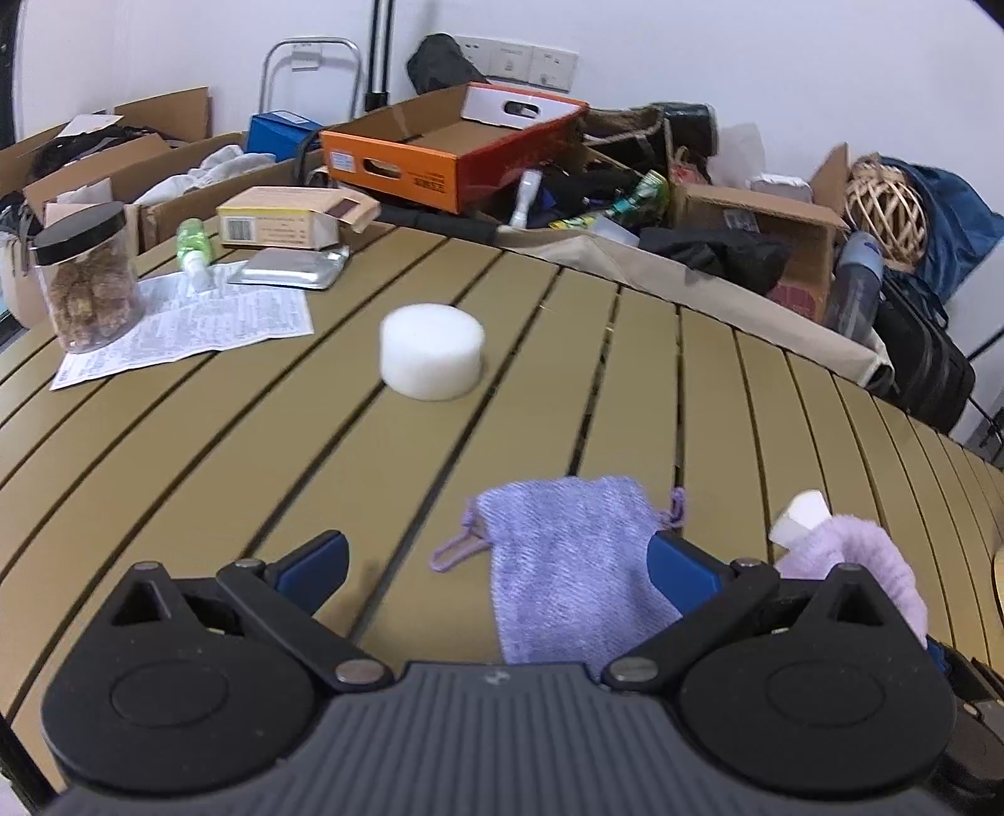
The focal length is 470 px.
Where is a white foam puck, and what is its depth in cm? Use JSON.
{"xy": [432, 359], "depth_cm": 25.2}
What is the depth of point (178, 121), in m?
0.91
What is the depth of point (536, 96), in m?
0.63
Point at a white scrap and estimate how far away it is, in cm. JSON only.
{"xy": [800, 511], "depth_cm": 21.6}
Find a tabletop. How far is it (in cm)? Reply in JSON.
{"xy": [314, 452], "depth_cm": 22.4}
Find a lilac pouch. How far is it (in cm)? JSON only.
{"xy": [565, 558], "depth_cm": 18.9}
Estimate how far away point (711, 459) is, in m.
0.27
